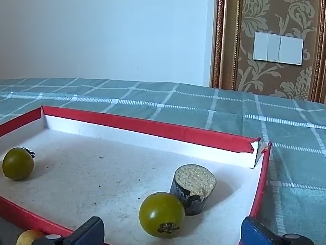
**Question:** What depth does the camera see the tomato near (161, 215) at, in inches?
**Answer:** 7.7 in or so.

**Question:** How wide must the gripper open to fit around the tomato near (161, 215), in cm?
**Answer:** Somewhere near 3.3 cm.

